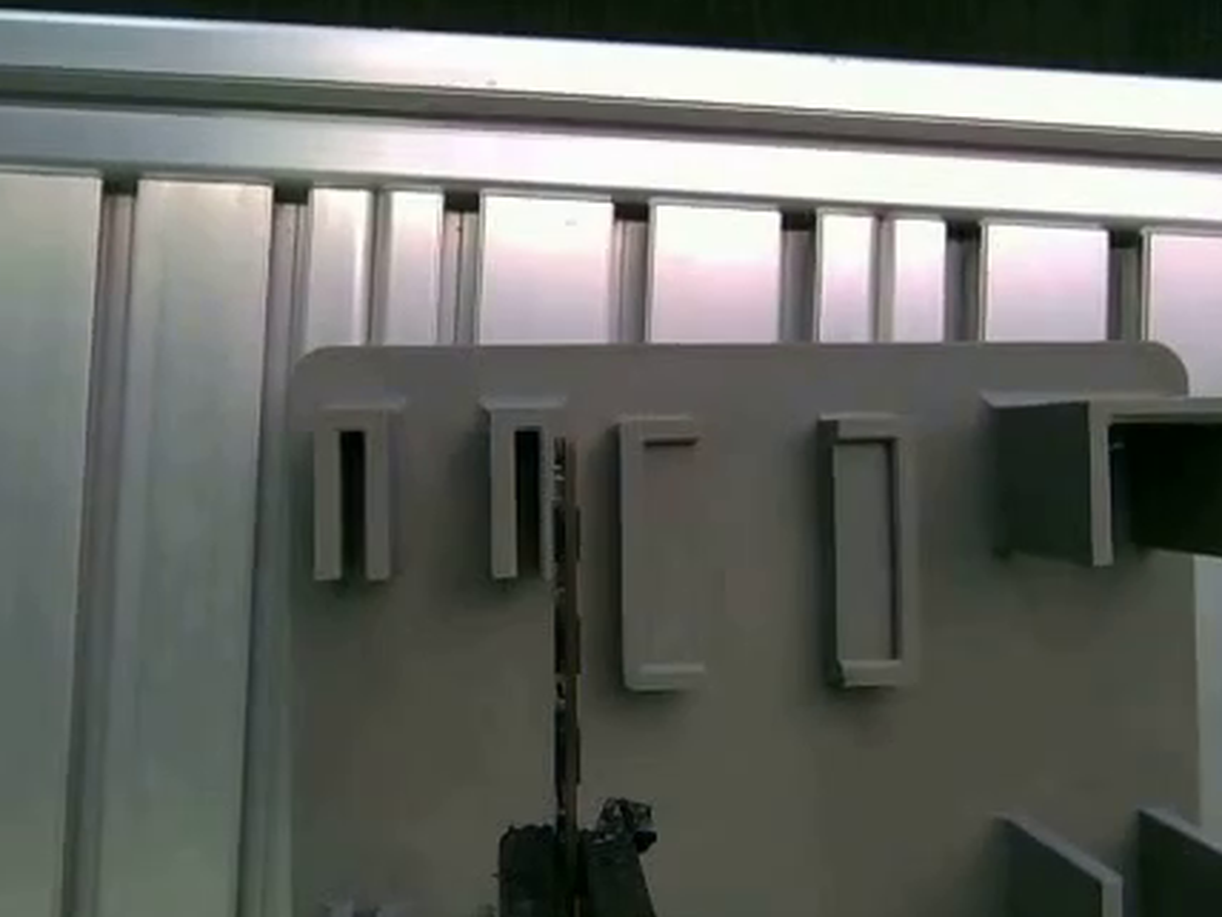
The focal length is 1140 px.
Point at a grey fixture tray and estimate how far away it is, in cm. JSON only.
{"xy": [906, 735], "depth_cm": 25.5}
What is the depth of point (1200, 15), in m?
1.123
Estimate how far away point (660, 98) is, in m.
0.264
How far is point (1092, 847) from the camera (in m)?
0.256
